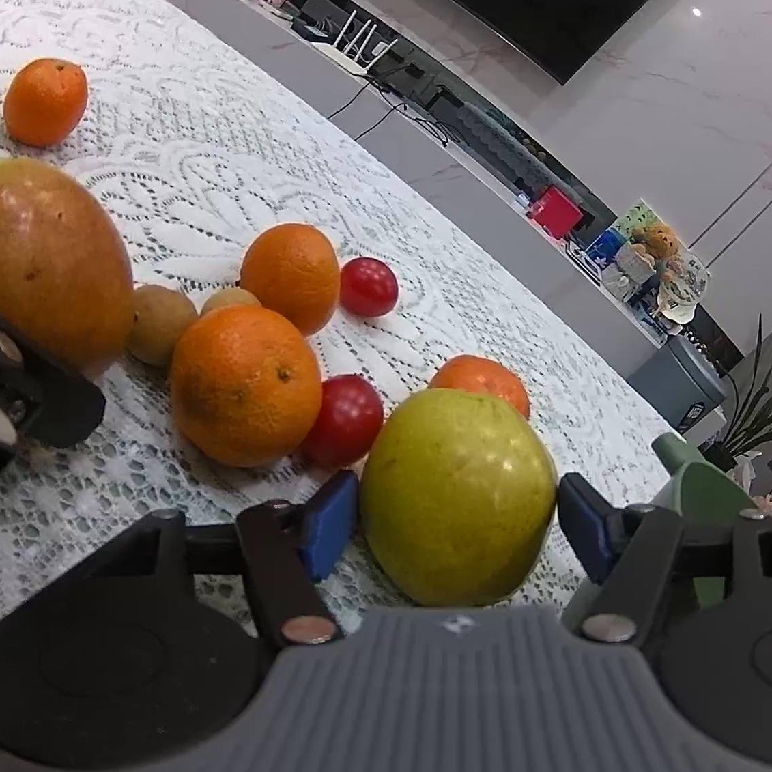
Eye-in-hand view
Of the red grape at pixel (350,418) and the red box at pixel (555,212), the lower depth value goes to the red grape.
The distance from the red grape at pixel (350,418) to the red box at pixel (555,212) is 153.9 centimeters.
